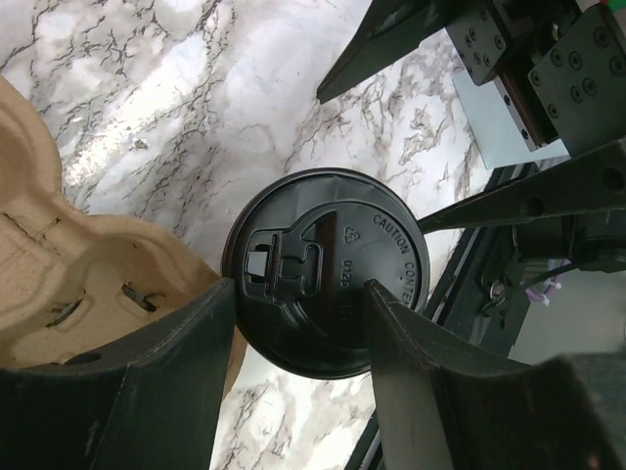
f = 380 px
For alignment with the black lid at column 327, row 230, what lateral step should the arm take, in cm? Should be 1.1 centimeters right.
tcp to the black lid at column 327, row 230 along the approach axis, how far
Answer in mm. Around 19 millimeters to go.
